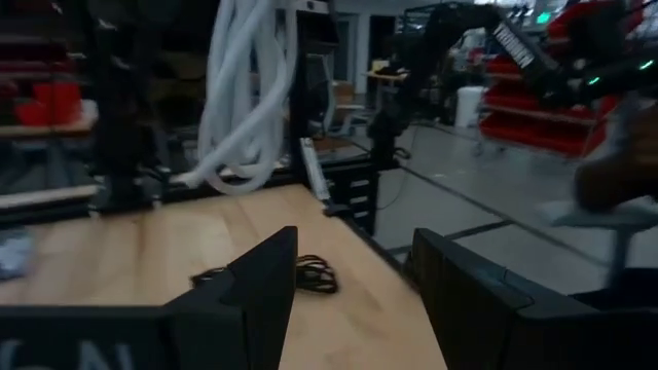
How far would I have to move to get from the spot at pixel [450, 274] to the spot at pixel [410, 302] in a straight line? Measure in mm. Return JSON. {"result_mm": 373}
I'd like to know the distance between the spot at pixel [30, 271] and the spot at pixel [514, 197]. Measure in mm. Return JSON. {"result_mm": 3269}
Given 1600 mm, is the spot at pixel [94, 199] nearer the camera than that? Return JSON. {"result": true}
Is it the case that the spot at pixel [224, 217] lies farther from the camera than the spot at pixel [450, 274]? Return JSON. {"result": true}
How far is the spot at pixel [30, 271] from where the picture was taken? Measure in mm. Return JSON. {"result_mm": 482}
